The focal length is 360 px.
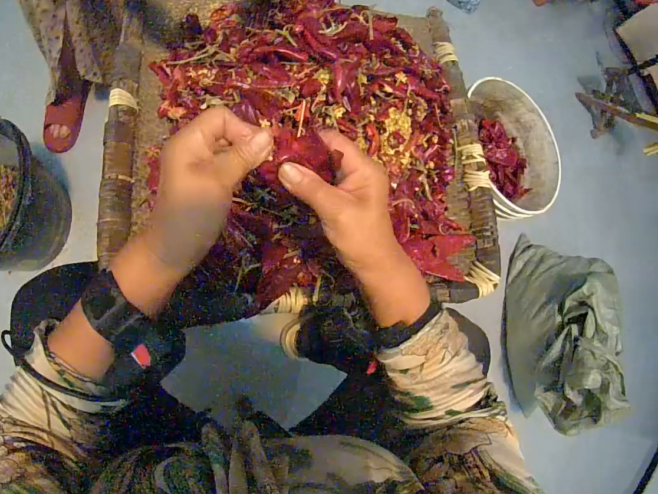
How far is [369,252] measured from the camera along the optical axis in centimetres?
28.1

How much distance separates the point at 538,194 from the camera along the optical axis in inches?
27.85

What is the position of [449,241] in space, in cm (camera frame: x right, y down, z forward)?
(18.1, -0.9, 52.9)

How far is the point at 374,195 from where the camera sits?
0.271 meters

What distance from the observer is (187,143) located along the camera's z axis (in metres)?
0.231

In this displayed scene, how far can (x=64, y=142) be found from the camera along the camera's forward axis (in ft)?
2.076

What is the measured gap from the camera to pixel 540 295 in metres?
0.891

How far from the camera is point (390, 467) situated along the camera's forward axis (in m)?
0.246

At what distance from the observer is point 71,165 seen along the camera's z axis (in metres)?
0.650

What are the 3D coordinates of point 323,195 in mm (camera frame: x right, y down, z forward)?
(-4, -38, 271)

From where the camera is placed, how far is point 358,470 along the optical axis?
234 mm

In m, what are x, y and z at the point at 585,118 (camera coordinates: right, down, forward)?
(1.150, -0.602, 1.263)
